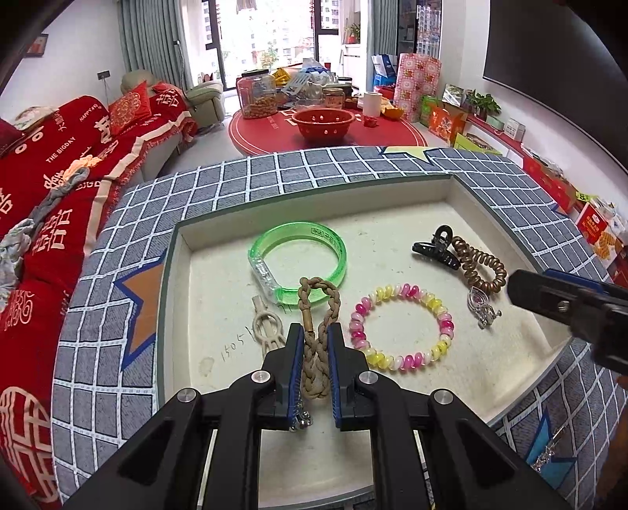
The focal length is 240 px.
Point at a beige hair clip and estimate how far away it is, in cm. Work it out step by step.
Location: (267, 334)
Edges: (252, 330), (279, 317)
Size in the image = sqrt((279 - 252)^2 + (330 - 317)^2) = 30 px
Physical size: about 2.0 cm
Distance from the camera = focal length * physical size / size in the image = 240 * 2.0 / 30 = 16.0 cm
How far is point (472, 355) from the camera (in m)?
0.137
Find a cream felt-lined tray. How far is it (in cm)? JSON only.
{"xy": [220, 275], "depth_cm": 18.7}
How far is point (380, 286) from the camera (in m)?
0.166
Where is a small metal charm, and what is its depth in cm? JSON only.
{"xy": [302, 420], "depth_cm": 11.7}
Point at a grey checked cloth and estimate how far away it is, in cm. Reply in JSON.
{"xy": [118, 353], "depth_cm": 14.3}
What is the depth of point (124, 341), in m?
0.150
